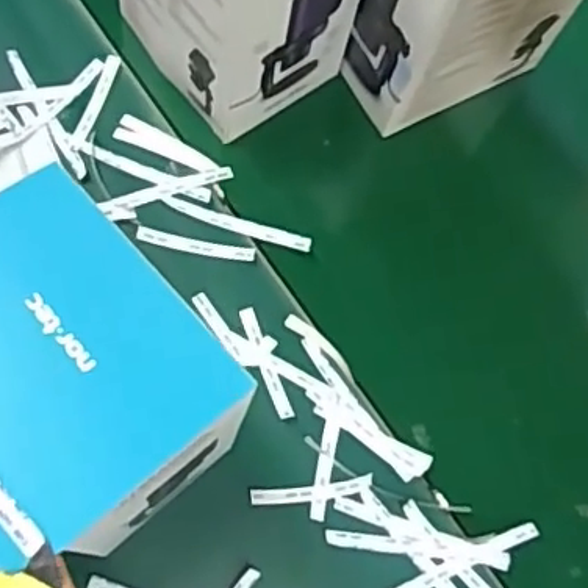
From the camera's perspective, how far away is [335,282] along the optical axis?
2.800ft

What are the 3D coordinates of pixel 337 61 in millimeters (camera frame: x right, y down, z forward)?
(33, -183, 696)

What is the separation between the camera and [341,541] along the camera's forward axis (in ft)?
2.000

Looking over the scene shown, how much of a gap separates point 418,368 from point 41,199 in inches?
19.60

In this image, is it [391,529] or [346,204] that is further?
[346,204]

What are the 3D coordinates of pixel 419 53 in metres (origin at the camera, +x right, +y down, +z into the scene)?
(0.085, -0.165, 0.611)

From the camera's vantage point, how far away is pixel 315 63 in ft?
2.211

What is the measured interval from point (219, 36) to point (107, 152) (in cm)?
15.0

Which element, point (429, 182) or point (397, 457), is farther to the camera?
point (429, 182)

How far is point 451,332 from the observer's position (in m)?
0.826

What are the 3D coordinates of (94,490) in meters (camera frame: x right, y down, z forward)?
(-0.085, 0.083, 0.364)

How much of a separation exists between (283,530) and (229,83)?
1.050ft

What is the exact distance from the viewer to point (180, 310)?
40.4 cm

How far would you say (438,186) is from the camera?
0.835m

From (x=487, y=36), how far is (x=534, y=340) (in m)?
0.292

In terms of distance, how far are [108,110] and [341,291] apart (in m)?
0.289

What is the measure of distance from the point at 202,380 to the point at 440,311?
47.3 cm

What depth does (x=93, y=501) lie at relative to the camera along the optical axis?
14.26 inches

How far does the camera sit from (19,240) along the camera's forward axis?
39.4 centimetres

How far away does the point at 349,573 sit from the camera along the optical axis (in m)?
0.605
